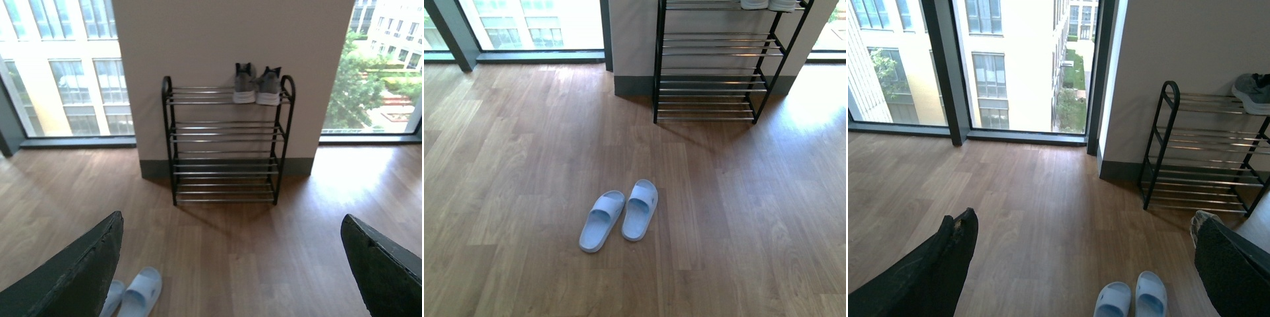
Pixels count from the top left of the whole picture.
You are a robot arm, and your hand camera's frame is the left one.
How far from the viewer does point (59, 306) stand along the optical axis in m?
0.064

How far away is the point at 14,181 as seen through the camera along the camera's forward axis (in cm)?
136.6

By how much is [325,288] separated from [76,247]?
3.093ft

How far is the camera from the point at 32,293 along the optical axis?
60mm

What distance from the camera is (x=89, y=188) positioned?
4.259 feet

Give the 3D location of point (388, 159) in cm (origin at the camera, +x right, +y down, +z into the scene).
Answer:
(101.5, -1.3, 148.8)

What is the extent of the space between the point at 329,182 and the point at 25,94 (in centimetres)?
181.3

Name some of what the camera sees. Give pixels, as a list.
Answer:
- shoe rack (225,129)

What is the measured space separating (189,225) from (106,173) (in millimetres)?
621

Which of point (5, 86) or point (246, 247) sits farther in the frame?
point (5, 86)

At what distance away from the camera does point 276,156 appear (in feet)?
4.400

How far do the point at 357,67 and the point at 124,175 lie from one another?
57.75 inches

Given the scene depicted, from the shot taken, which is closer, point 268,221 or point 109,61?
point 268,221

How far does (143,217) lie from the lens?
1111 millimetres

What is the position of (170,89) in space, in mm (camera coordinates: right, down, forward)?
(-169, -303, 1103)

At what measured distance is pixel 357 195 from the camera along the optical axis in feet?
3.973

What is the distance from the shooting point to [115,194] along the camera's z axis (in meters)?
1.252

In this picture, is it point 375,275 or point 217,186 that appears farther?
point 217,186
